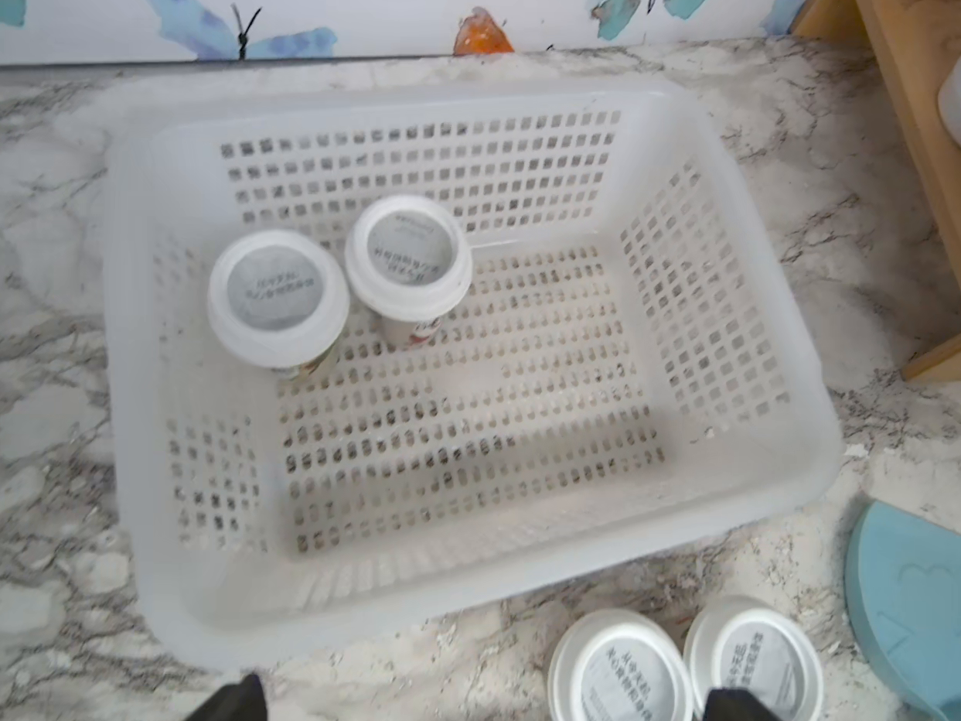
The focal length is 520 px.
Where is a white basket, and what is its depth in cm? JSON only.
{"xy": [728, 321], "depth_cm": 30.9}
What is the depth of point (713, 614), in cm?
27.9
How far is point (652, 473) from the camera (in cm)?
36.7
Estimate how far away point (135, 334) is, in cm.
23.6
